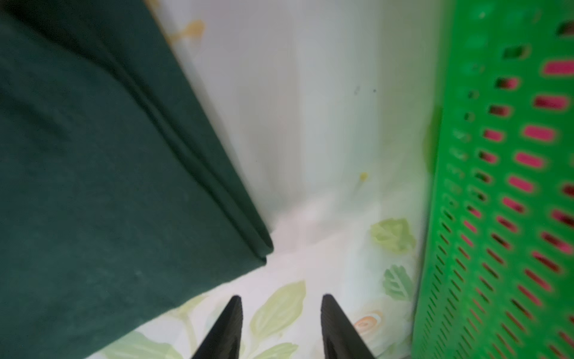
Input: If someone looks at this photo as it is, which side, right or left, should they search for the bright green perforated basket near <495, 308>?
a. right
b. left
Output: a
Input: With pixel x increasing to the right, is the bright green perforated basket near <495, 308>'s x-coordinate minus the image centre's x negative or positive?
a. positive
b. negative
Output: a
